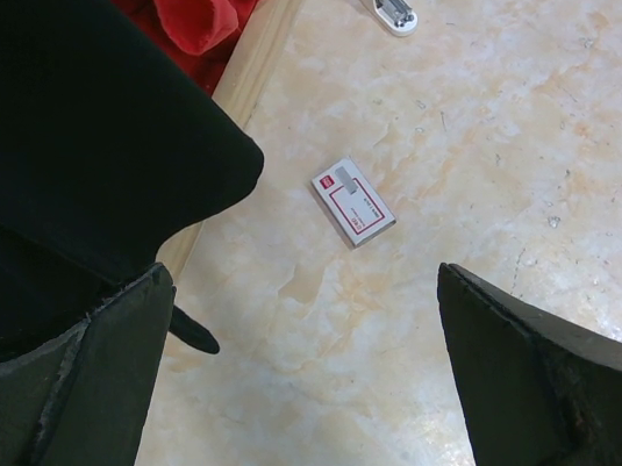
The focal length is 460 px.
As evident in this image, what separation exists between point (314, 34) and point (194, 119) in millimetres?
275

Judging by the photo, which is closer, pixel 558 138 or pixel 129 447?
pixel 129 447

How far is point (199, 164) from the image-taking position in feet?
0.738

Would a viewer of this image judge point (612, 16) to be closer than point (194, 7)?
No

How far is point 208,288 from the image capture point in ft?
1.239

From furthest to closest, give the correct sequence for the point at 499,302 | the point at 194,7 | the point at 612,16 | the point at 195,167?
1. the point at 612,16
2. the point at 194,7
3. the point at 195,167
4. the point at 499,302

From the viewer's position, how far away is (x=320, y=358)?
349 mm

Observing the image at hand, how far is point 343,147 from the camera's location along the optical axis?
1.304 feet

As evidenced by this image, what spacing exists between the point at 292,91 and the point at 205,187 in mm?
217

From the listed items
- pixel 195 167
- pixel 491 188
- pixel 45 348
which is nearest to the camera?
pixel 45 348

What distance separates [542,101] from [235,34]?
269mm

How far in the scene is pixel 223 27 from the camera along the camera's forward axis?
0.290 meters

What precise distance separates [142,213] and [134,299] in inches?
4.02

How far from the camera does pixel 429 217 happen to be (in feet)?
1.208

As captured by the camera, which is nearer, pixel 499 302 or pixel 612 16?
pixel 499 302

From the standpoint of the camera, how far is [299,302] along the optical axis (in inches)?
14.32

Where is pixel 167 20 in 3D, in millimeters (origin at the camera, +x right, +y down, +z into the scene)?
(-88, -130, 271)

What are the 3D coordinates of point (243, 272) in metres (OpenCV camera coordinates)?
(-0.056, 0.033, 0.378)

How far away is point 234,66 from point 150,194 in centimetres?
20.8

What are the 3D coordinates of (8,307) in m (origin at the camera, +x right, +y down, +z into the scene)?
(-0.235, 0.058, 0.347)

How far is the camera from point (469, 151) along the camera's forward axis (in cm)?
37.9

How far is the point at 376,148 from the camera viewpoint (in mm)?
393

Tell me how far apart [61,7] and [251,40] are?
265 millimetres
